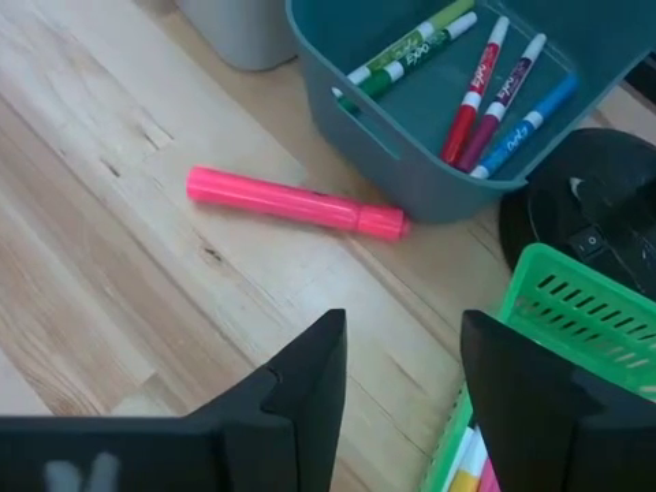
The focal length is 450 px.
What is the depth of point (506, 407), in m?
0.079
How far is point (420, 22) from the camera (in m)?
0.302
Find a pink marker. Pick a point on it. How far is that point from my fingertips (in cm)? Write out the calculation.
Where the fingertips would meet: at (406, 324), depth ≈ 10.9 cm
Pink marker: at (295, 202), depth ≈ 23.6 cm
Ahead = object depth − fingertip depth = 23.6 − 10.9 = 12.7 cm
Right of the fingertips ≈ -4.6 cm
Down from the fingertips ≈ -4.3 cm
Straight-line distance = √(ahead² + right² + down²) = √(12.7² + (-4.6)² + (-4.3)²) = 14.2 cm
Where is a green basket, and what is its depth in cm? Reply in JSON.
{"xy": [607, 340], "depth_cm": 23.3}
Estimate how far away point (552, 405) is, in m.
0.064
